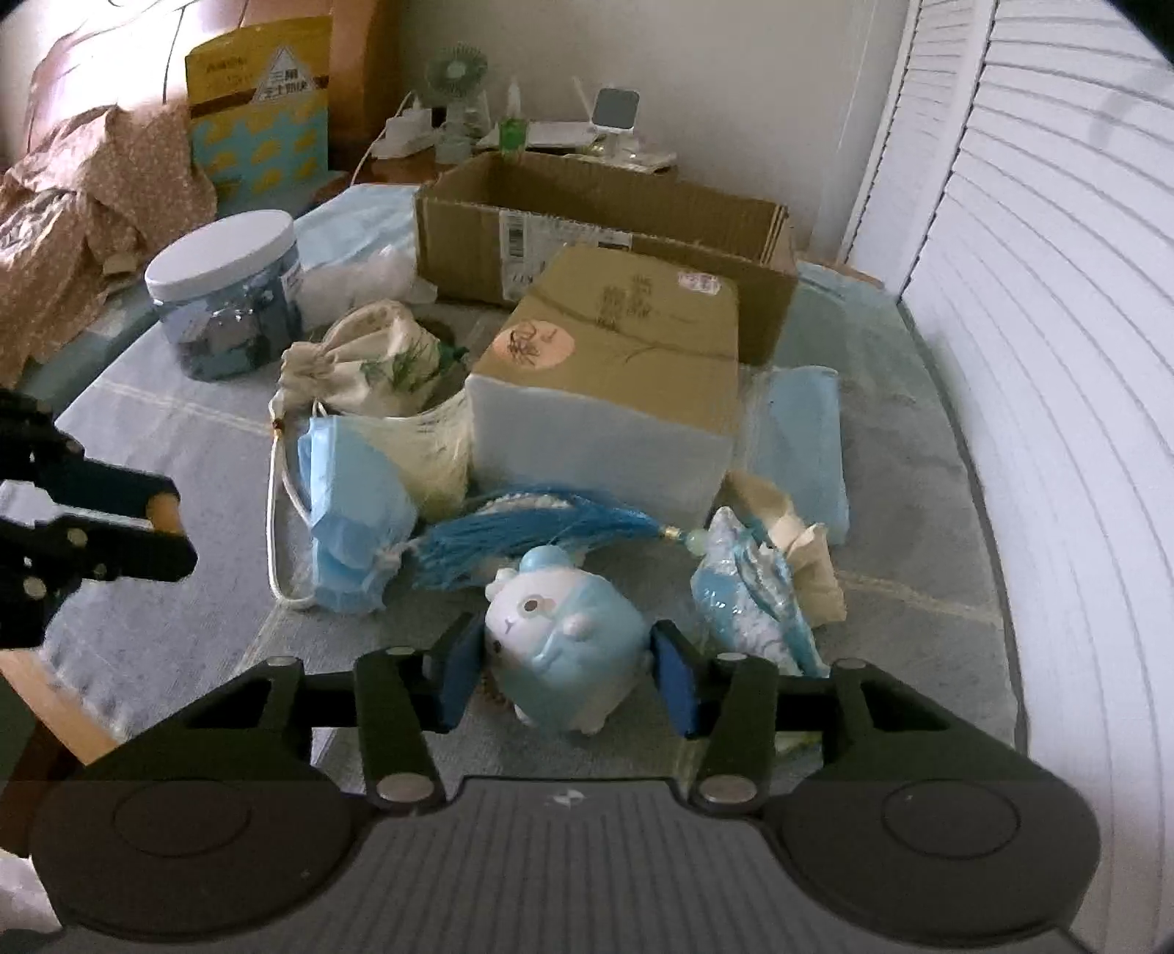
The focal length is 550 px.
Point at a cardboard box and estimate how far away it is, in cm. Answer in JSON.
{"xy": [605, 385], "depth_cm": 18.3}
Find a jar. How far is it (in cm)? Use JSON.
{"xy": [221, 286], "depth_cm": 23.1}
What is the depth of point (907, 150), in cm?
53.4
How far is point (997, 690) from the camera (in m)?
0.174
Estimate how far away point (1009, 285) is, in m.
0.256
